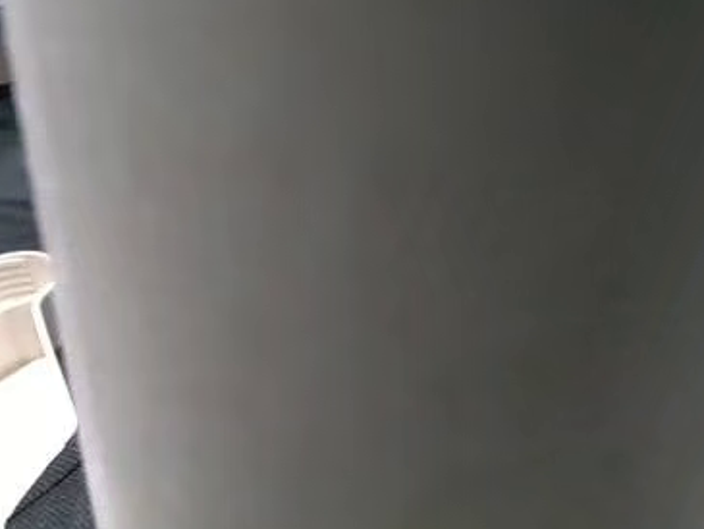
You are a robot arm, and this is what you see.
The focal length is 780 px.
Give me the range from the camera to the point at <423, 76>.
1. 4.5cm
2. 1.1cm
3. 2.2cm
1
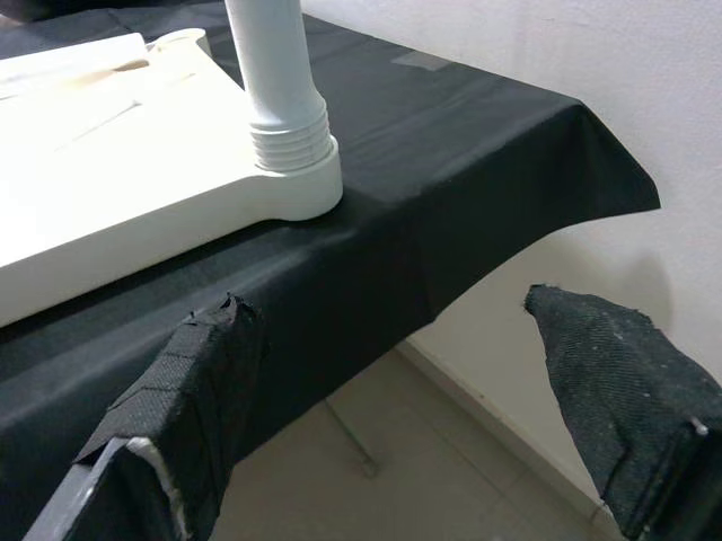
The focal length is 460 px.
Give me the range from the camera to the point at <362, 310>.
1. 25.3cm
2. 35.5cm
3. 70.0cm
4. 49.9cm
1
